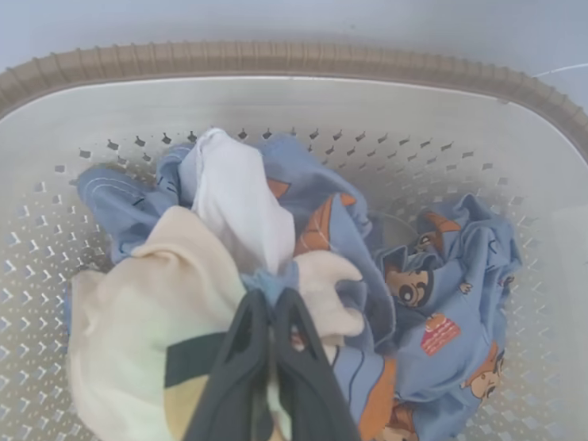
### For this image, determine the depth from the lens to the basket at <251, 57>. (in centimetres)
15.4 centimetres

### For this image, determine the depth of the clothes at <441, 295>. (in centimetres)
18.3 centimetres

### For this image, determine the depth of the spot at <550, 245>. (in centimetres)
20.0 centimetres

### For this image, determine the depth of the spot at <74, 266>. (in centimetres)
19.5 centimetres

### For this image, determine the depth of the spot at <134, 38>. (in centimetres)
14.4 centimetres

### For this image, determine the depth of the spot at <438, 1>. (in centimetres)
13.9 centimetres

